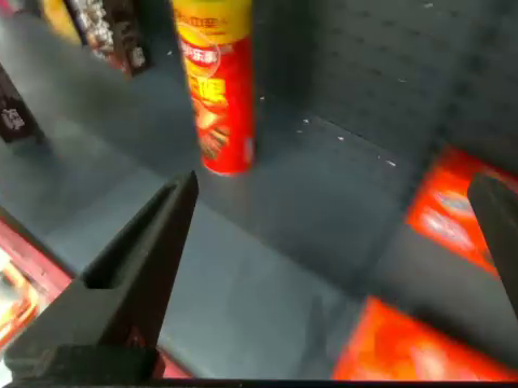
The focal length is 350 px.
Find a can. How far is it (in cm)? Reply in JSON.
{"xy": [212, 21], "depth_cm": 30.1}
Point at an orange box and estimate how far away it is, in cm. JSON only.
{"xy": [442, 219], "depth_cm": 40.4}
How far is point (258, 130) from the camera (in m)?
0.507
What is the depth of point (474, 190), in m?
0.119
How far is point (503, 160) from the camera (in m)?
0.376
